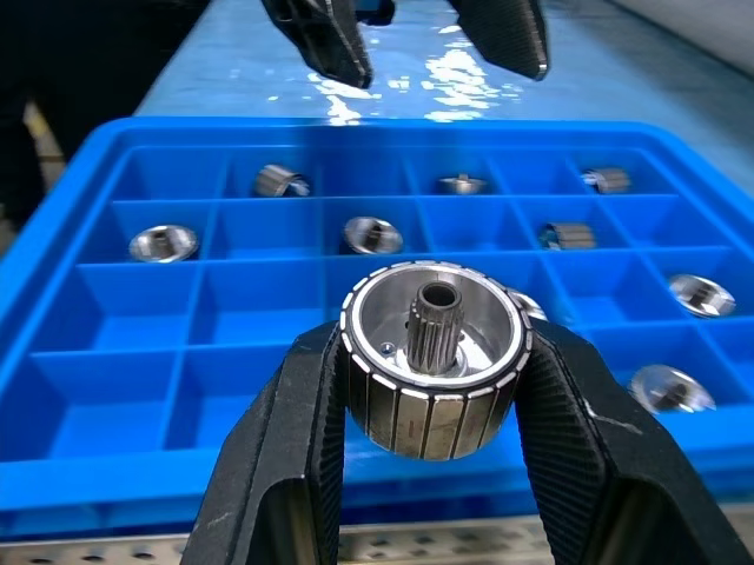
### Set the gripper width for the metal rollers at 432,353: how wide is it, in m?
Around 0.032 m across.

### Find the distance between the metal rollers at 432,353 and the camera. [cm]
The depth is 8.3 cm.

